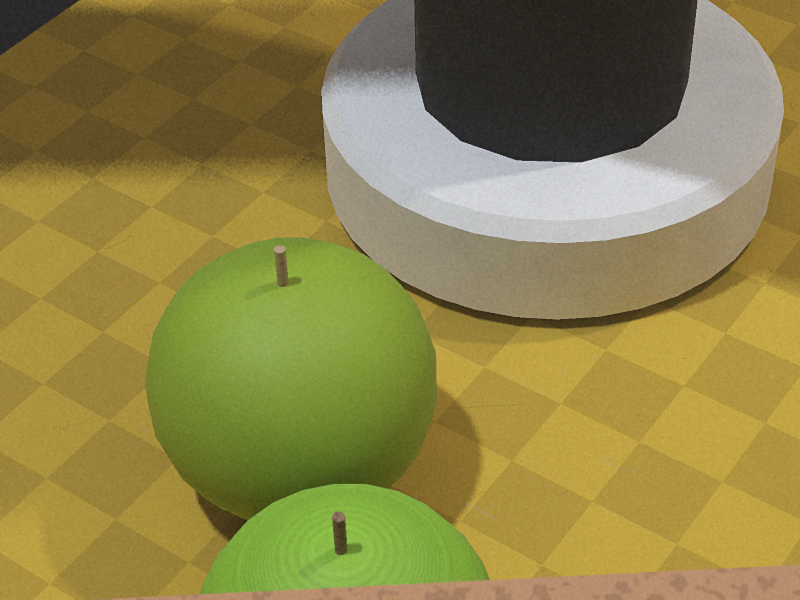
Which has the lower depth value, the surface at (393, 273) or the surface at (492, 586)? surface at (492, 586)
How much greater is the camera distance to the surface at (169, 83) than to the surface at (197, 347), in cm? 16.2
What's the distance from my viewpoint to the surface at (508, 49), in cm? 42.7
